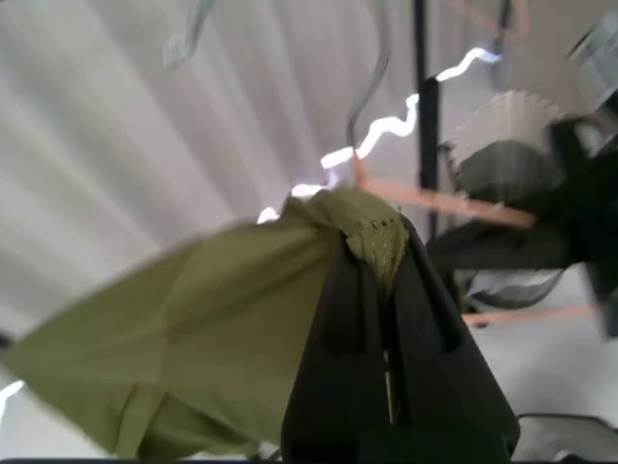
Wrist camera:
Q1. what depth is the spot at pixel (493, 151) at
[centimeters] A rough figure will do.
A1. 118

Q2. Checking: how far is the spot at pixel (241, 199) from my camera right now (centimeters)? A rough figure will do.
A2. 147

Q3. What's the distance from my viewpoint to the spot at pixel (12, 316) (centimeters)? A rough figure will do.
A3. 117

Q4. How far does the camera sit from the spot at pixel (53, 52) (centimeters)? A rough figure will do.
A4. 90

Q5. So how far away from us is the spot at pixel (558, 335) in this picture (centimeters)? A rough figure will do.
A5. 111

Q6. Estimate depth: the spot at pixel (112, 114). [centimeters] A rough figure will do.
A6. 105

